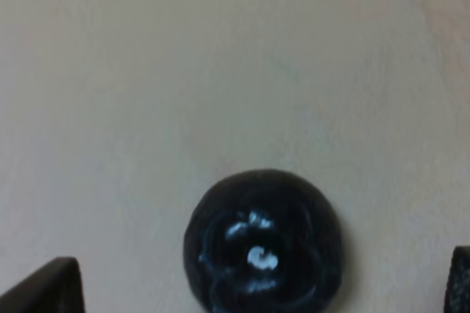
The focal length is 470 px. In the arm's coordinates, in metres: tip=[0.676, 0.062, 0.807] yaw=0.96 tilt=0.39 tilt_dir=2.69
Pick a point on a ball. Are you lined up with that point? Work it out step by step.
Ball: pixel (264, 252)
Spot straight below the gripper: (269, 260)
Gap right in the picture ≈ -0.002 m
Gap up in the picture ≈ 0.002 m
Picture right, in the arm's axes = (cos(yaw), sin(yaw)) = (cos(0.96), sin(0.96)) = (0.574, 0.819)
Picture up, in the arm's axes = (-sin(yaw), cos(yaw)) = (-0.819, 0.574)
Move = gap right · picture right + gap up · picture up = -0.002 · (0.574, 0.819) + 0.002 · (-0.819, 0.574) = (-0.003, 0.000) m
New position = tip + move = (0.676, 0.062) + (-0.003, 0.000) = (0.673, 0.062) m
Distance to move = √((-0.003)² + 0.000²) = 0.003 m
Lined up (within 0.02 m)? 0.003 < 0.02, so yes
